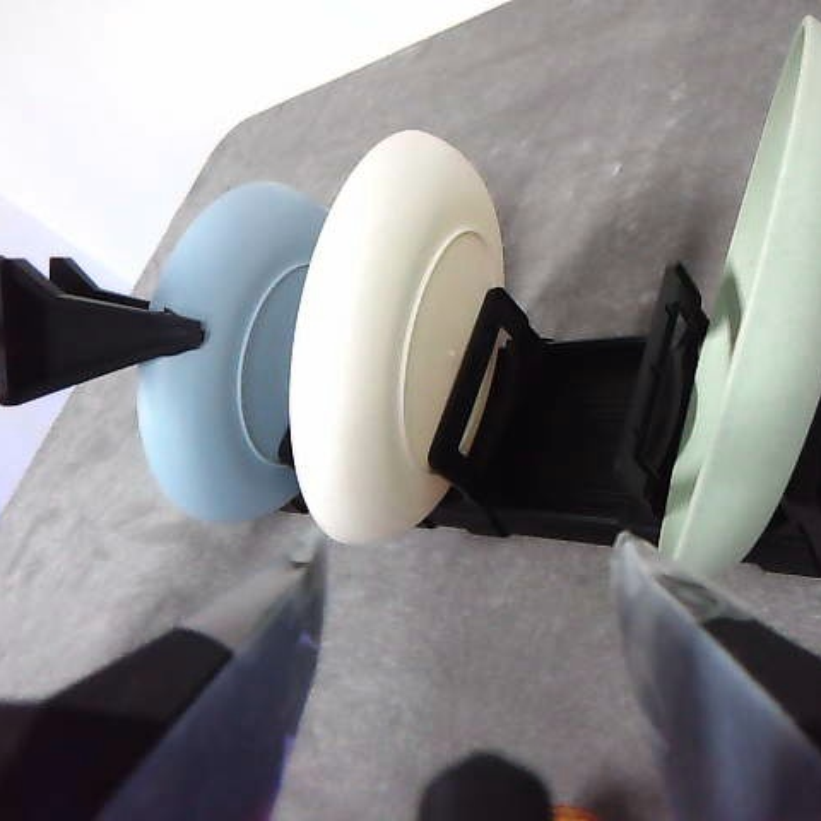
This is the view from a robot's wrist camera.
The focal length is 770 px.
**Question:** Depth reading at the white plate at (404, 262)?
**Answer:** About 12.0 inches

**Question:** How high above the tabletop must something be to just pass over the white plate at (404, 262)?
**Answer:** About 7.4 inches

